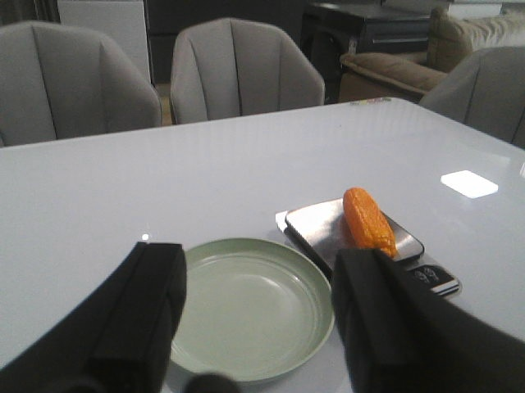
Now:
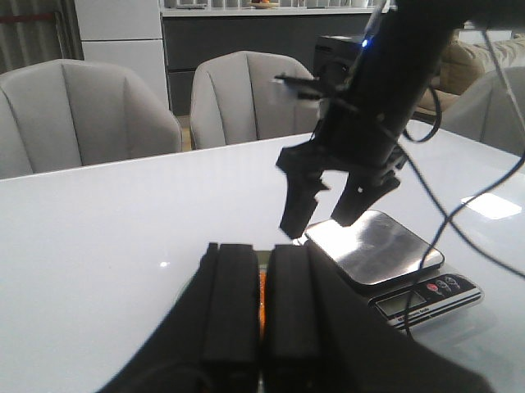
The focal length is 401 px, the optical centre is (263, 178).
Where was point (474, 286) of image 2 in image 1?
[452, 278]
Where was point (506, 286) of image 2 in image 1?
[482, 276]
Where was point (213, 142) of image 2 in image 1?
[194, 116]
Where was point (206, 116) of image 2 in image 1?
[187, 88]
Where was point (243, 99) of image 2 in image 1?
[226, 71]
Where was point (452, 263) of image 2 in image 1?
[431, 253]
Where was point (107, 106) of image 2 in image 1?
[81, 74]
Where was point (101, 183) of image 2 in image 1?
[74, 159]
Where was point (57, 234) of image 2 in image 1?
[27, 214]
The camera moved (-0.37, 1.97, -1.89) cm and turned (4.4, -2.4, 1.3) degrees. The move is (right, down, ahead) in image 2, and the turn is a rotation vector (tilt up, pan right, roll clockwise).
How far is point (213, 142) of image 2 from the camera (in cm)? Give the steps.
Same point in image 1: (194, 116)
Lens distortion: small
With the camera's turn undone = (194, 116) rotated by (-4.4, 2.4, -1.3) degrees = (211, 149)
Disparity in y = 149 - 142 = 7 px, too small to triangulate
Depth by eye ≈ 117.3 cm
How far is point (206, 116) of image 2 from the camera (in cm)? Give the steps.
Same point in image 1: (187, 88)
Lens distortion: small
With the camera's turn undone = (187, 88) rotated by (-4.4, 2.4, -1.3) degrees = (204, 122)
Disparity in y = 122 - 116 = 6 px, too small to triangulate
Depth by eye ≈ 115.1 cm
